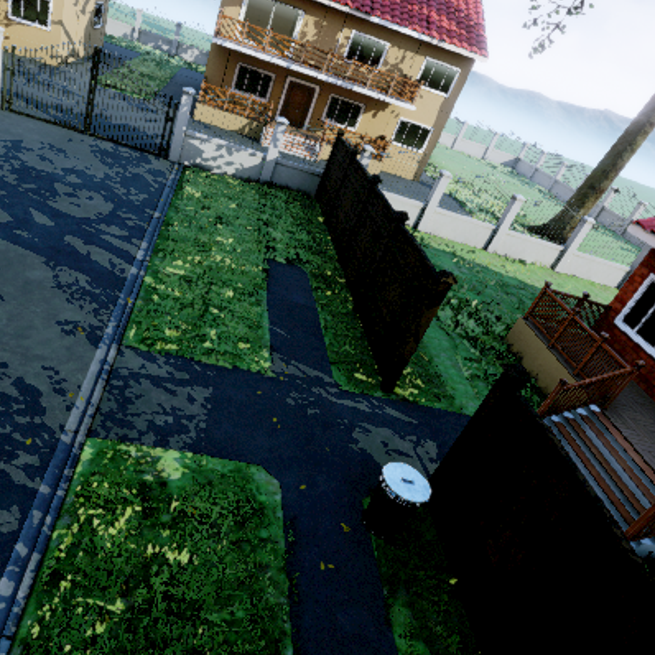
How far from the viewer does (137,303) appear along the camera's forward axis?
33.1 ft

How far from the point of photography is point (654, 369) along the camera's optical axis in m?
12.9

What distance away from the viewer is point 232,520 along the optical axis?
260 inches

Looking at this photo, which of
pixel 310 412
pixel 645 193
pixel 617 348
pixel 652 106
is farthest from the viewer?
pixel 645 193

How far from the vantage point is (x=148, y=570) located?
5640 mm

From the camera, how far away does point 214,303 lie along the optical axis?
428 inches

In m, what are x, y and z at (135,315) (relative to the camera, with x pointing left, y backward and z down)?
(3.72, -9.73, -0.23)

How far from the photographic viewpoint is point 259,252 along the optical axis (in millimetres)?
14252

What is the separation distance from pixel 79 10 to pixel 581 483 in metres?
31.9

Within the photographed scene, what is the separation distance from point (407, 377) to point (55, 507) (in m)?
7.27

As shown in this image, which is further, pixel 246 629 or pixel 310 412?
pixel 310 412

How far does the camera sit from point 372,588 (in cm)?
660

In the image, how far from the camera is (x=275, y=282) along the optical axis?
12948 mm

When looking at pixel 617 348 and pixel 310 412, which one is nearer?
pixel 310 412

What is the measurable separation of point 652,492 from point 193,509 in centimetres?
777

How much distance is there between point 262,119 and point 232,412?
70.2ft

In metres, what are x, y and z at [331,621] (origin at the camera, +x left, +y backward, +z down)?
(-0.01, -6.00, 3.33)

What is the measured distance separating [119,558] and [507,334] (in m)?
11.7

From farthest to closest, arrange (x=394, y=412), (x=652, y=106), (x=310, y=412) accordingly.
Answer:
1. (x=652, y=106)
2. (x=394, y=412)
3. (x=310, y=412)

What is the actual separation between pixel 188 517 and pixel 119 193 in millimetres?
10922

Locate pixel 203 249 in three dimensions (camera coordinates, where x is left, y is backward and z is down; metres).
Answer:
(3.20, -13.05, -1.97)

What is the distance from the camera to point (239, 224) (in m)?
15.7

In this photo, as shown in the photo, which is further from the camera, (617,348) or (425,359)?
(617,348)
